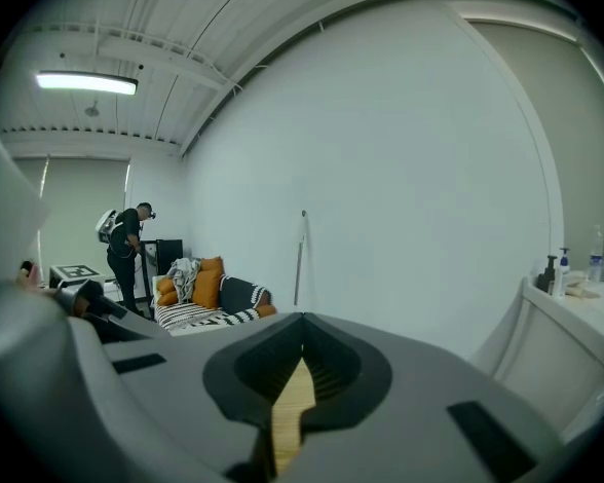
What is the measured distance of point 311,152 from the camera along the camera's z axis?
769 mm

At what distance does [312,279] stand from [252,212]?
25.96 inches

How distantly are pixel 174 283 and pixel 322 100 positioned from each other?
194.3 cm

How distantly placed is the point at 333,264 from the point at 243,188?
91.9 cm

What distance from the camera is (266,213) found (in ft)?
3.31

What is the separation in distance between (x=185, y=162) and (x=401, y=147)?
347.0cm

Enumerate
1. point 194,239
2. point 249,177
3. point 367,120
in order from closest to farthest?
1. point 367,120
2. point 249,177
3. point 194,239

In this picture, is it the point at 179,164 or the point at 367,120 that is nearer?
the point at 367,120

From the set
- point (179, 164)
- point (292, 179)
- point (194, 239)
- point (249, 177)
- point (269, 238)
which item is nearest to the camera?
point (292, 179)

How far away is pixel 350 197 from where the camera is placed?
26.08 inches

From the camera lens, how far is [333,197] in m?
0.71

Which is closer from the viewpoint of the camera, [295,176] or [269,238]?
[295,176]

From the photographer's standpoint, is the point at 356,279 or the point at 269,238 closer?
the point at 356,279

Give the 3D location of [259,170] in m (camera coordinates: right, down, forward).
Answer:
(-0.308, -0.512, 1.043)

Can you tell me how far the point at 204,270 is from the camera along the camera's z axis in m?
1.44

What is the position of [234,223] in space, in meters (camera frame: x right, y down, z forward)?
(-0.575, -0.152, 1.272)

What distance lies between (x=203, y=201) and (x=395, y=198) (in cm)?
202.2

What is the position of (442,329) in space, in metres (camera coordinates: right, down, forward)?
(0.553, 0.353, 0.438)

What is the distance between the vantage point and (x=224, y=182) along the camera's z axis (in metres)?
1.38

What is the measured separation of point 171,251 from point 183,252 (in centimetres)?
42.7

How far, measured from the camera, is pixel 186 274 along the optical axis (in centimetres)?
133.5

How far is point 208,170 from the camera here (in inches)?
65.89

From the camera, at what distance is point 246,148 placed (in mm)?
1148
